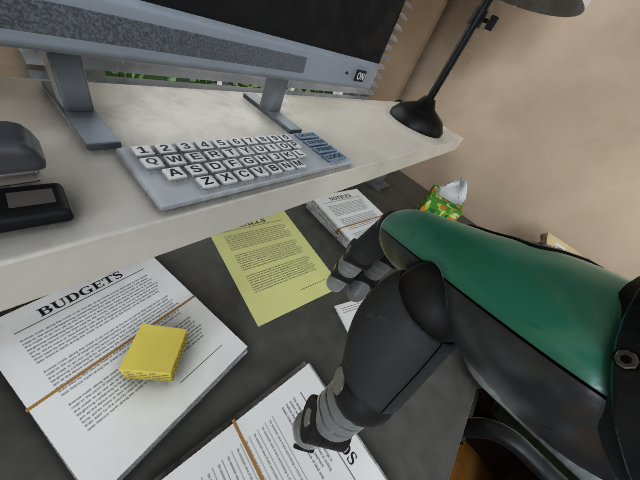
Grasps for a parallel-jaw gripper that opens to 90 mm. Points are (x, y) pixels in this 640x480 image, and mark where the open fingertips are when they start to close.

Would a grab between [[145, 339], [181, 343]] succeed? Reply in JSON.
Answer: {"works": false, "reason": "too_narrow"}

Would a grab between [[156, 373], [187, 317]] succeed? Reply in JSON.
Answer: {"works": false, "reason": "finger_hits_object"}

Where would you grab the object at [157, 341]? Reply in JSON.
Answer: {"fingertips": [[129, 340], [196, 342]]}

